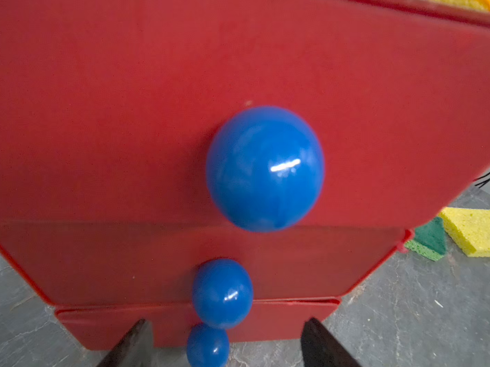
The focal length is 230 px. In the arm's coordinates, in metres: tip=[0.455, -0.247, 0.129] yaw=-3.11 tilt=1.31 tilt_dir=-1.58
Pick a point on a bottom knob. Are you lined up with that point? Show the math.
Bottom knob: at (207, 347)
Going straight down, the gripper lands at: (226, 327)
Offset right in the picture ~ -0.002 m
Offset up in the picture ~ 0.013 m (measured parallel to the ground, though from here the point appears below the landing spot)
Picture right, in the arm's axes = (cos(yaw), sin(yaw)) = (cos(-3.11), sin(-3.11)) = (-1.000, -0.032)
Picture up, in the arm's axes = (-sin(yaw), cos(yaw)) = (0.032, -1.000)
Move = offset right * picture right + offset up * picture up = -0.002 * (-1.000, -0.032) + 0.013 * (0.032, -1.000) = (0.002, -0.013) m
Goal = tip + move = (0.455, -0.247) + (0.002, -0.013) = (0.457, -0.260) m
Distance to move = sqrt(0.002**2 + (-0.013)**2) = 0.013 m
Lined up (within 0.02 m)? 0.013 < 0.02, so yes
